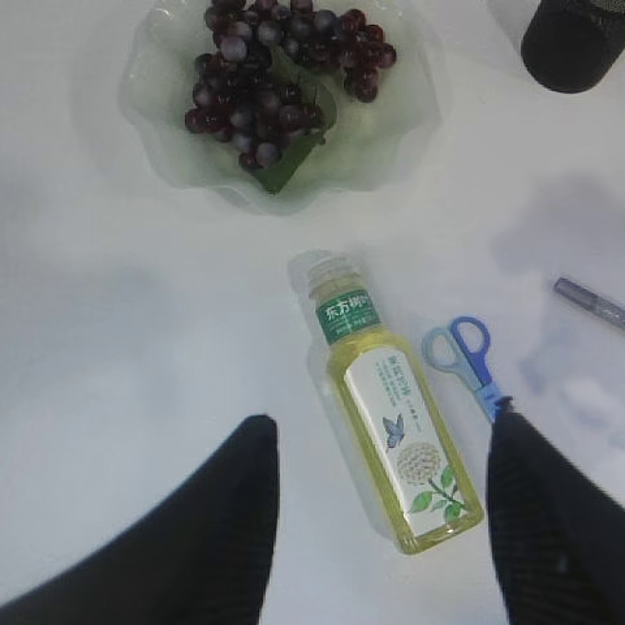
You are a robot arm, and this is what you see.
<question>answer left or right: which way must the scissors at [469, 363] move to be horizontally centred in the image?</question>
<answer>left</answer>
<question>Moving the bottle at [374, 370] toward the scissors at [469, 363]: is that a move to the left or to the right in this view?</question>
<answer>right</answer>
